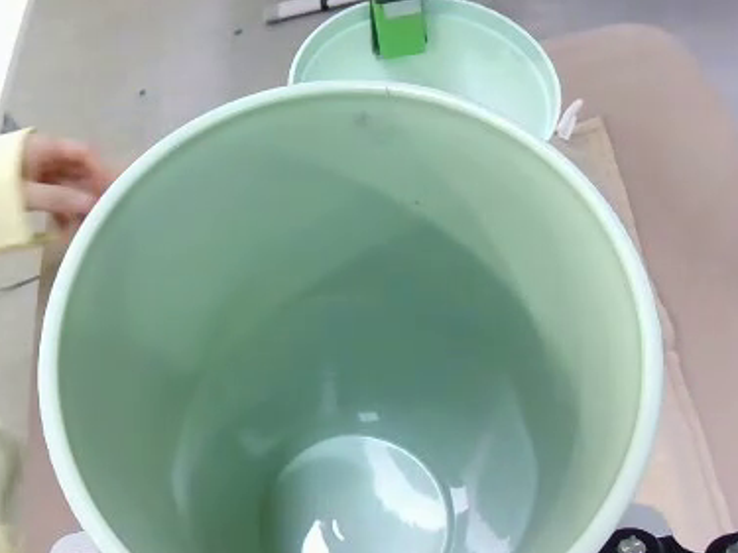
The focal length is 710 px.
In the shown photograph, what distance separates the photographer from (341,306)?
0.16m

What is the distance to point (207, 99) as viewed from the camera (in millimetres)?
1858

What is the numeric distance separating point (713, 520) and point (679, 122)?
1.011ft

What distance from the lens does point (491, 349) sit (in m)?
0.15

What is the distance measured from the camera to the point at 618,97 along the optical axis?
0.55 meters

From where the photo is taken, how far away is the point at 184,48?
1981 mm

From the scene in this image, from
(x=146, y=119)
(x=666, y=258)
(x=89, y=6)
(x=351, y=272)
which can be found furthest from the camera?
(x=89, y=6)

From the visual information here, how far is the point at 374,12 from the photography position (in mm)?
309

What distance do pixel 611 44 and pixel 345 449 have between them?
1.689ft

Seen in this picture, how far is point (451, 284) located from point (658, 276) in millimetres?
376

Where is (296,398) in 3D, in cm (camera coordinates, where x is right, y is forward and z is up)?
(-1.8, 17.7, -3.1)

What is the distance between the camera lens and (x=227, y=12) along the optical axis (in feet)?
6.66

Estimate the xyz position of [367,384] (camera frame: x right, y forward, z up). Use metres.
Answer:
(0.000, 0.178, -0.027)

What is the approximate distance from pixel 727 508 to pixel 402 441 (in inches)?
12.37

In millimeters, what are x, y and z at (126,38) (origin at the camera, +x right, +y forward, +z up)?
(-758, 2071, 746)

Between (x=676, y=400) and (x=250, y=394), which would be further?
(x=676, y=400)

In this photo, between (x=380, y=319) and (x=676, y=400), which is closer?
(x=380, y=319)

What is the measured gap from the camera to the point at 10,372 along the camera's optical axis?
1.56 metres

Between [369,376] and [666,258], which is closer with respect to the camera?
[369,376]

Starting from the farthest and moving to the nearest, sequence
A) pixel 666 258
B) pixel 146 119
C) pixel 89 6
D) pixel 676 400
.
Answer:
pixel 89 6 > pixel 146 119 > pixel 666 258 > pixel 676 400

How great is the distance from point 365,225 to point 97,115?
1992 millimetres

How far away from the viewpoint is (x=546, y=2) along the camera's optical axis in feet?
6.15

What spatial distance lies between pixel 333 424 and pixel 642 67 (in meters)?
0.50
